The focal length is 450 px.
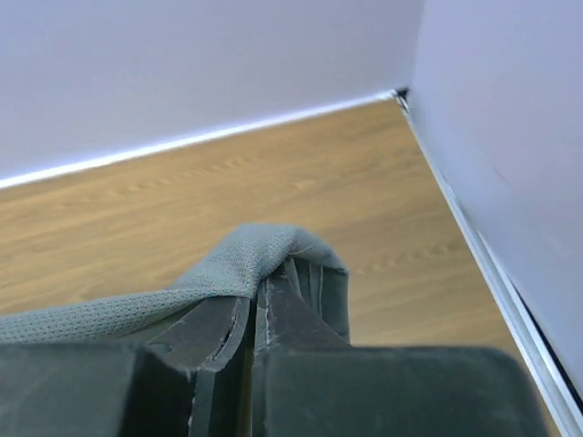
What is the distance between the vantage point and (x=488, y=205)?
2.095 feet

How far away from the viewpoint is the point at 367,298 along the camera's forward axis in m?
0.606

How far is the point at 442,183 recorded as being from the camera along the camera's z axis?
2.260ft

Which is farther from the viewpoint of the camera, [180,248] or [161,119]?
[161,119]

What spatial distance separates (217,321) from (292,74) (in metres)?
0.672

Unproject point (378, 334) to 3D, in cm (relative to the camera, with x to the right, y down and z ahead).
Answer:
(11.0, 14.8, 58.1)

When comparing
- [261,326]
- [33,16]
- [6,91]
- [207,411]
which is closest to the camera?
[207,411]

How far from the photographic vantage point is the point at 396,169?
70.6cm

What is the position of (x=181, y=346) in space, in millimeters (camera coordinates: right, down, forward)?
(-18, 21, 75)

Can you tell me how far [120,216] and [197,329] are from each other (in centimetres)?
66.4

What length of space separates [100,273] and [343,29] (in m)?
0.507

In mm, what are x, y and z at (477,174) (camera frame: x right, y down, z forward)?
(265, -64, 649)

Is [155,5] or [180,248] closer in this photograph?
[155,5]

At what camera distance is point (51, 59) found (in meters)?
0.590

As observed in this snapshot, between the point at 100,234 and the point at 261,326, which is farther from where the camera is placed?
the point at 100,234

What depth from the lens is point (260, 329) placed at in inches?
3.37

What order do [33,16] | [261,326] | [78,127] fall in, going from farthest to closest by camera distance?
[78,127]
[33,16]
[261,326]

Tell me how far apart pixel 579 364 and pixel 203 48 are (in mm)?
625

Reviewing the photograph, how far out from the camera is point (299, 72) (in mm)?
711

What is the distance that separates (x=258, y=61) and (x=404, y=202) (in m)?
0.306

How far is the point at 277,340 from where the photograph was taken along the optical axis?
3.07 inches

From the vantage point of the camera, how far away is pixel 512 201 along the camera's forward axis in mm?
582

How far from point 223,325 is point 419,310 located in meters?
0.546
